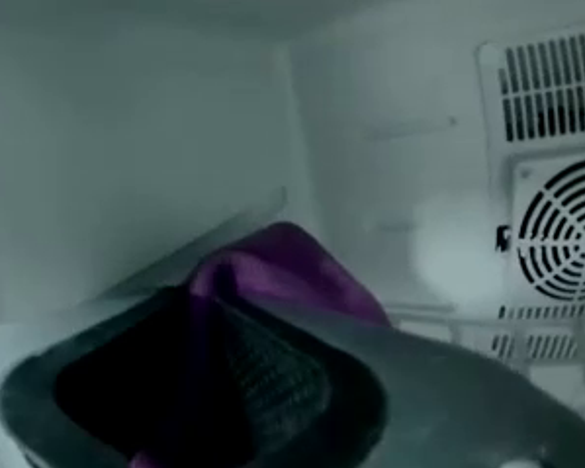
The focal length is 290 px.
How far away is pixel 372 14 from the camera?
140mm

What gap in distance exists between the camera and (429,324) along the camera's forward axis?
0.214 meters

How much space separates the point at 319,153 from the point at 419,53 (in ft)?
0.279

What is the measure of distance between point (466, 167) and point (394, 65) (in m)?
0.067

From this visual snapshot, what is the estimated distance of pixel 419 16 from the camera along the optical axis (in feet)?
0.429

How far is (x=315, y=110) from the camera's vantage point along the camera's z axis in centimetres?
18.2

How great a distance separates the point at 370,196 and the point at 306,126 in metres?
0.061

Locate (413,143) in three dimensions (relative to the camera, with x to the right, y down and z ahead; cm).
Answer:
(7.0, -4.7, 16.6)

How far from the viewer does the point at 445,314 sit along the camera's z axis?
0.671 feet

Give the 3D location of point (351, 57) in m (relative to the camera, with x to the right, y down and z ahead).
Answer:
(0.040, -0.098, 0.156)

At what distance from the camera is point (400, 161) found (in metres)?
0.173

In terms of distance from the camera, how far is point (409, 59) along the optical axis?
14.4 cm

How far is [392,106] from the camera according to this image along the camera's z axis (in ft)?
0.527

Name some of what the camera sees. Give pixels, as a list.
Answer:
- purple cloth (278, 271)

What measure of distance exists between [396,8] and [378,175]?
95 mm
